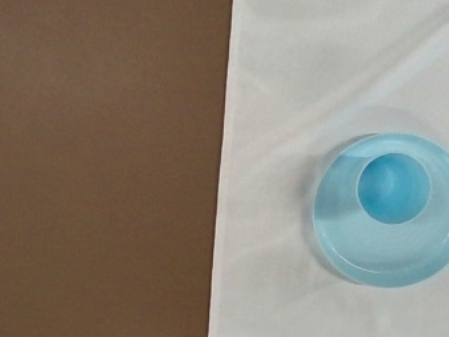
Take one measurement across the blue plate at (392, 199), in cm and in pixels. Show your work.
Physical size ~ 18.3 cm
Edges: (392, 133), (392, 287)
Apparent size = 287 - 133 = 154 px
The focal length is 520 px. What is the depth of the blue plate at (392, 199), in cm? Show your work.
Depth = focal length * physical size / apparent size = 520 * 18.3 / 154 = 61.8 cm
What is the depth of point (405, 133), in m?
0.600
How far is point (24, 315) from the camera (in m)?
0.649
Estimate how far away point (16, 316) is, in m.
0.650
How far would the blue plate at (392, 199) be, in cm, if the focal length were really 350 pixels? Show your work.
Depth = focal length * physical size / apparent size = 350 * 18.3 / 154 = 41.6 cm
